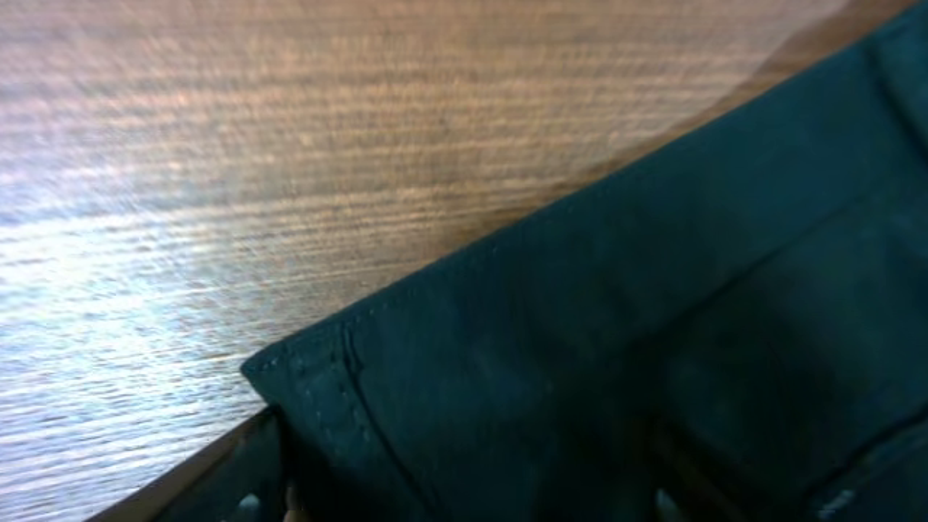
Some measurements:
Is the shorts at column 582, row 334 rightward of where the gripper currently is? Yes.
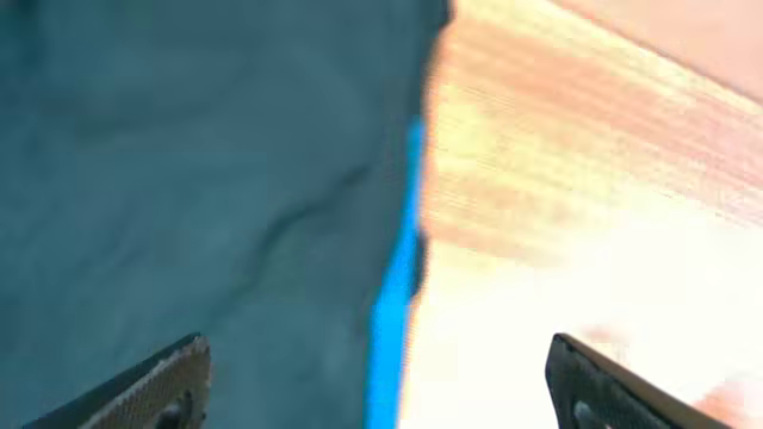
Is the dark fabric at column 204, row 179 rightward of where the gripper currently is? No.
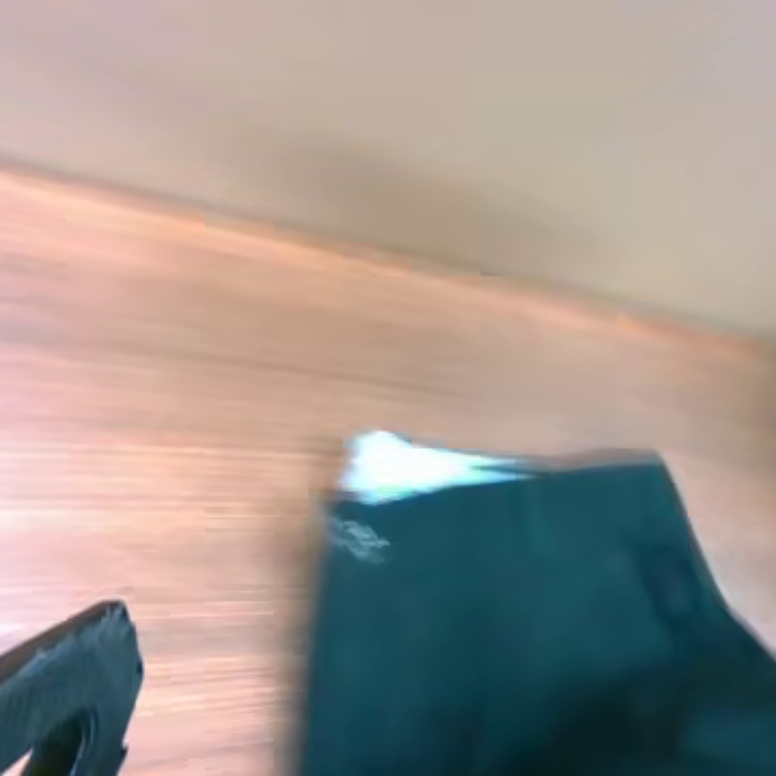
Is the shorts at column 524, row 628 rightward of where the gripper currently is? Yes.
